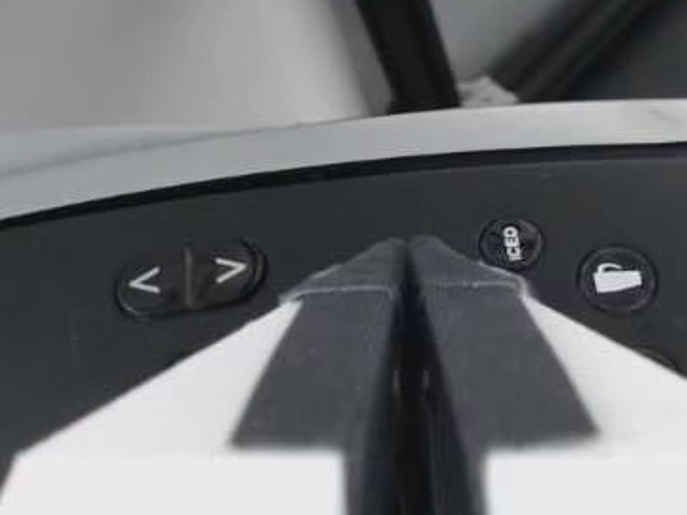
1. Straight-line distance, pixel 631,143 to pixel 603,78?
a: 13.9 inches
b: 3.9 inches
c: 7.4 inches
a: 13.9 inches
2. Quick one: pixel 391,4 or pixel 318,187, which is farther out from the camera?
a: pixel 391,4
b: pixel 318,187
a: pixel 391,4
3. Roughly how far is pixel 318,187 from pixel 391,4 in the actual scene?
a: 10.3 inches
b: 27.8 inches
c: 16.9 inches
a: 10.3 inches
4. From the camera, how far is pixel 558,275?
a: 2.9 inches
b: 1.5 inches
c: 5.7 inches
c: 5.7 inches
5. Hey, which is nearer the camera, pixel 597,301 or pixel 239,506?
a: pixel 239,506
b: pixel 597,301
a: pixel 239,506
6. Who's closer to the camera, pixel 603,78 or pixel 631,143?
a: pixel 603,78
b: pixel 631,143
b: pixel 631,143
